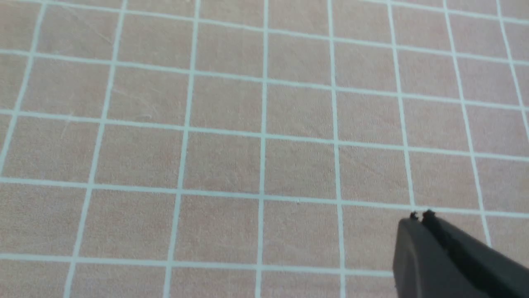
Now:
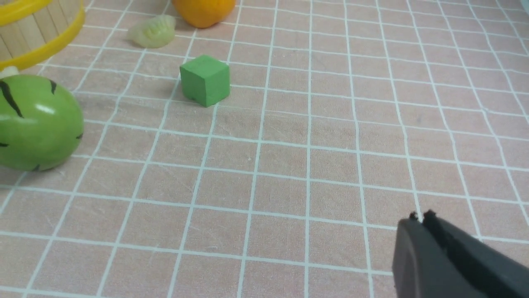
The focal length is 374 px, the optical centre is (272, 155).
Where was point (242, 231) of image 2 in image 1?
[179, 94]
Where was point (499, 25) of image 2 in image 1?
out of view
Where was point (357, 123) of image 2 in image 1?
out of view
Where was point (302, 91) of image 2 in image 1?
out of view
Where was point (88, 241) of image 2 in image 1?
out of view
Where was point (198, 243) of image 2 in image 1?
[124, 108]
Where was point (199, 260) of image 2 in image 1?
[127, 128]
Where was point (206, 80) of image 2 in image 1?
out of view
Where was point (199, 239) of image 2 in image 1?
[124, 103]
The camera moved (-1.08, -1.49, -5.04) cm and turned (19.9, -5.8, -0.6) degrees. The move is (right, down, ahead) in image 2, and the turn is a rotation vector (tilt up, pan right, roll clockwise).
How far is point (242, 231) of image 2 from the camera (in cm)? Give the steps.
Match in image 1: (179, 94)
Lens distortion: small
Corrected for the turn = (179, 94) rotated by (-19.9, 5.8, 0.6) degrees = (218, 224)
Shift in x = 218 - 242 = -24 px
Pixels from centre = 218 - 272 = -54 px
Depth = (focal length × move right - pixels from centre × move ahead) / shift = (374 × (-1.08) - (-54) × (-5.04)) / (-24) = (-403.92 - 272.16) / (-24) = -676.08 / (-24) = 28.2 cm
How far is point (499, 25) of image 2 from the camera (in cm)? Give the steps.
Match in image 1: out of view, so can't triangulate
Depth ≈ 54.7 cm
